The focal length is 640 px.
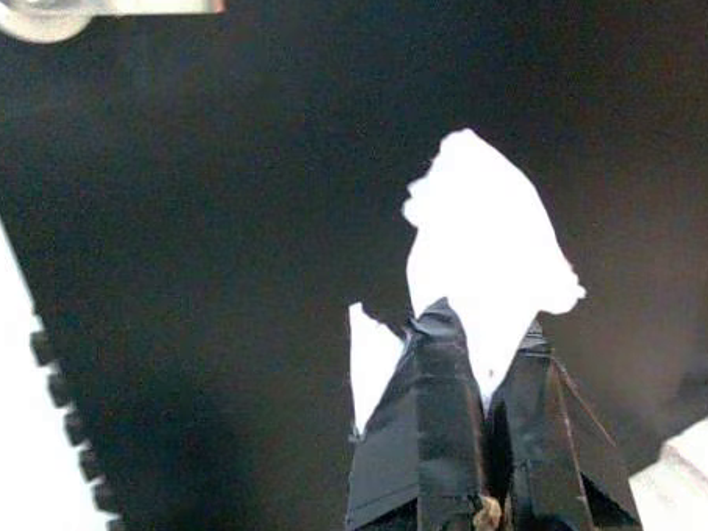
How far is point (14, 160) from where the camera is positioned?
1.397 ft

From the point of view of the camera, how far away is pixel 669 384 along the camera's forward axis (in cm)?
95.9

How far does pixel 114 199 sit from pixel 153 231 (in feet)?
0.126

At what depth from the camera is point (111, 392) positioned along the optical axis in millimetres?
540

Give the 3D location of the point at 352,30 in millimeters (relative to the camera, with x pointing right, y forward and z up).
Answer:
(-1, 476, 179)

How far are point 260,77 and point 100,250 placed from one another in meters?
0.173

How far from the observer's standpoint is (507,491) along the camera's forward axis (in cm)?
7.0

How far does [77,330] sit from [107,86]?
0.626 feet

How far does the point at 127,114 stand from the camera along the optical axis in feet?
1.439

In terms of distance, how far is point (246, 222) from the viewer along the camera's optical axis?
1.694 feet

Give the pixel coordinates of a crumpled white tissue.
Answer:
(488, 239)

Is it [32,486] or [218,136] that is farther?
[32,486]

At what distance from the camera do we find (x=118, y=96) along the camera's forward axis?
1.409 ft

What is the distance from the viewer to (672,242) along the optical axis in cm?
79.9

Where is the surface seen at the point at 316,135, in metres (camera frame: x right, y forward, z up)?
(-0.029, 0.504, 0.104)

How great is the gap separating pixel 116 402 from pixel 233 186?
20.8 centimetres

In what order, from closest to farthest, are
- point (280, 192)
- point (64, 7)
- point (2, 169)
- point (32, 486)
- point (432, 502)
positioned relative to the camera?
point (432, 502) → point (64, 7) → point (2, 169) → point (280, 192) → point (32, 486)

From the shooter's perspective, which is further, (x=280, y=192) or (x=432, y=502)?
(x=280, y=192)
